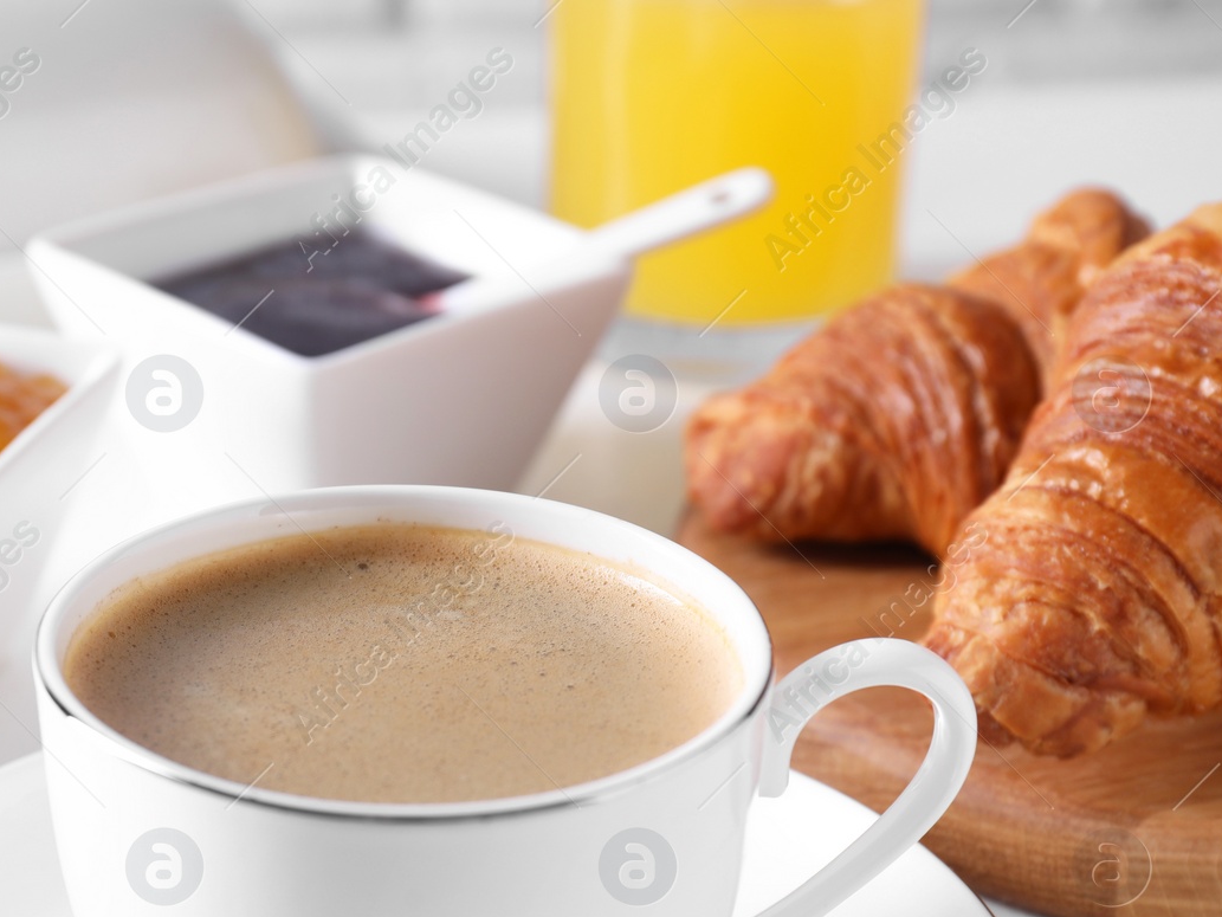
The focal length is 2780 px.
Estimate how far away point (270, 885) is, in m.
0.32
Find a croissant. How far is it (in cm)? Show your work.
Pixel: (904, 394)
Endpoints: (711, 527), (1143, 224)
Span in the image = sqrt((1143 - 711)**2 + (527 - 224)**2) = 528 px
Physical span ~ 8.7 cm
Distance = focal length * physical span / span in the image = 2780 * 8.7 / 528 = 45.8 cm
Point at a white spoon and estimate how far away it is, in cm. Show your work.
Pixel: (641, 227)
Endpoints: (430, 307), (774, 182)
Span in the image = sqrt((774 - 430)**2 + (307 - 182)**2) = 366 px
Physical span ~ 6.5 cm
Distance = focal length * physical span / span in the image = 2780 * 6.5 / 366 = 49.4 cm
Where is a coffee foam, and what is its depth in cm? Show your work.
Pixel: (401, 666)
Endpoints: (66, 662), (736, 672)
Span in the image = sqrt((736 - 66)**2 + (672 - 662)**2) = 670 px
Physical span ~ 8.3 cm
Distance = focal length * physical span / span in the image = 2780 * 8.3 / 670 = 34.4 cm
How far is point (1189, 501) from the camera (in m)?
0.40
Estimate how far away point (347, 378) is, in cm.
44.7
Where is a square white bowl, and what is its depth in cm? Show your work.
Pixel: (357, 388)
Endpoints: (57, 321), (596, 337)
Span in the image = sqrt((596 - 57)**2 + (337 - 321)**2) = 539 px
Physical span ~ 9.2 cm
Distance = focal length * physical span / span in the image = 2780 * 9.2 / 539 = 47.5 cm
